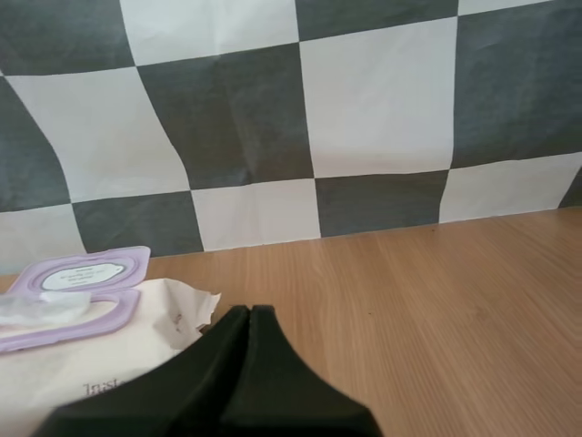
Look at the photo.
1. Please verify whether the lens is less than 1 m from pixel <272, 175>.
yes
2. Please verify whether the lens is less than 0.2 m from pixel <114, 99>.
no
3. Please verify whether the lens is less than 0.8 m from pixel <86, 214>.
yes
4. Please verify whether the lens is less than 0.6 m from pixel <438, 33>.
yes
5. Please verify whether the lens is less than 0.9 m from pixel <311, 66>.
yes
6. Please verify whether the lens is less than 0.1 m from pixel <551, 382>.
no
